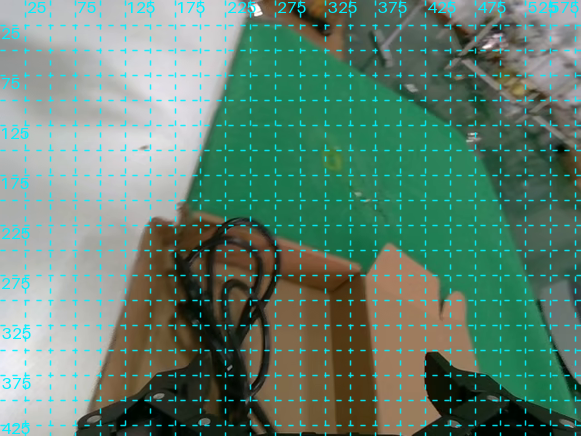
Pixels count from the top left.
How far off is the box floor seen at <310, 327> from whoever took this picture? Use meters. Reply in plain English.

The photo places the box floor seen at <310, 327> at a depth of 0.355 m.

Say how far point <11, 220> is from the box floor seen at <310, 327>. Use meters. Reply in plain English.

The Euclidean distance from point <11, 220> to the box floor seen at <310, 327> measures 0.272 m.

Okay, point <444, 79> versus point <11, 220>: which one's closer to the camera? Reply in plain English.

In the depth comparison of point <444, 79> and point <11, 220>, the closer one is point <11, 220>.

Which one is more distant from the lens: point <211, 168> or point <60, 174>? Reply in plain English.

Between point <211, 168> and point <60, 174>, the greater distance from the camera belongs to point <211, 168>.

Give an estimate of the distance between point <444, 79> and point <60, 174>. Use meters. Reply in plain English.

The real-world distance between point <444, 79> and point <60, 174> is approximately 3.932 m.

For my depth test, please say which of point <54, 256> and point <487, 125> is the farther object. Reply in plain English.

Of point <54, 256> and point <487, 125>, the more distant from the viewpoint is point <487, 125>.

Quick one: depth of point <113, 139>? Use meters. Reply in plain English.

As far as I can tell, point <113, 139> is 0.359 m from the camera.

